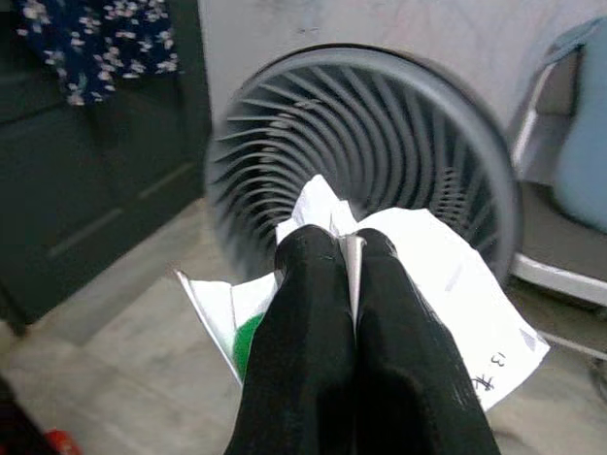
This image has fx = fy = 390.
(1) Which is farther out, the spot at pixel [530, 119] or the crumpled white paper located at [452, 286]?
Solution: the spot at pixel [530, 119]
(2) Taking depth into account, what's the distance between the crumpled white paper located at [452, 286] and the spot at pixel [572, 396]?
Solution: roughly 101.9 centimetres
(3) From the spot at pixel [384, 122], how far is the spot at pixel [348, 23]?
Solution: roughly 84.7 centimetres
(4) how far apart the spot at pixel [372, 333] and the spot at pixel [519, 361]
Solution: roughly 6.6 centimetres
